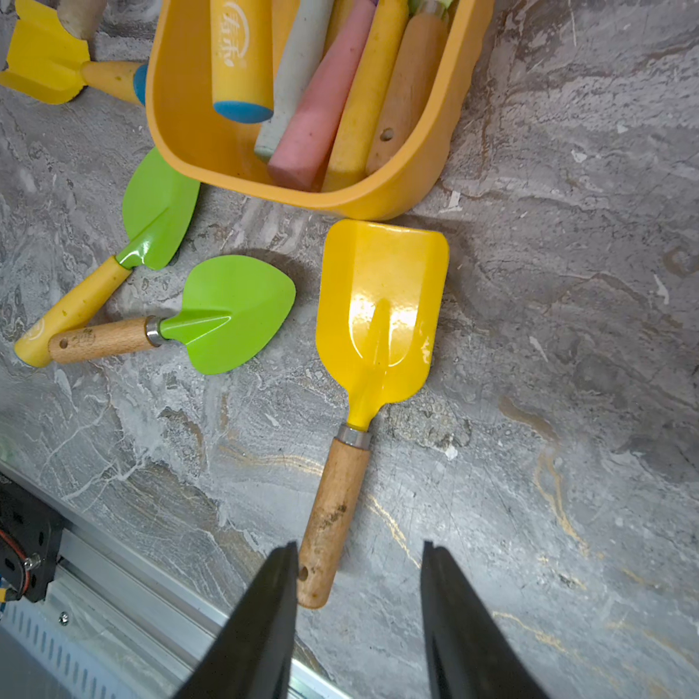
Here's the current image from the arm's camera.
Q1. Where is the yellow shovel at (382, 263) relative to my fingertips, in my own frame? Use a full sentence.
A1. The fingertips will meet the yellow shovel at (382, 263) after a gripper-frame move of 9 mm right, 31 mm up and 141 mm forward.

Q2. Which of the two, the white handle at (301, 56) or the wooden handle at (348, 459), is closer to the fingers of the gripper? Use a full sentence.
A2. Between the white handle at (301, 56) and the wooden handle at (348, 459), the closer to the fingers is the wooden handle.

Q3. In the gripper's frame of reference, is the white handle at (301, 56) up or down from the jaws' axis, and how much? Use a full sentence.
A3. For the arm to point straight at the white handle at (301, 56), its up/down shift in the end effector's frame is 125 mm up.

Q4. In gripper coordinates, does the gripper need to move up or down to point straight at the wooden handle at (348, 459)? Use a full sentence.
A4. To aim directly at the wooden handle at (348, 459), the end effector must shift, in its own frame, down.

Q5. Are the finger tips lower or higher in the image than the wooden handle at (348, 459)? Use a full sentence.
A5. The finger tips are lower in the image.

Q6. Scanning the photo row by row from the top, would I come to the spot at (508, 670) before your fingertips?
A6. No.

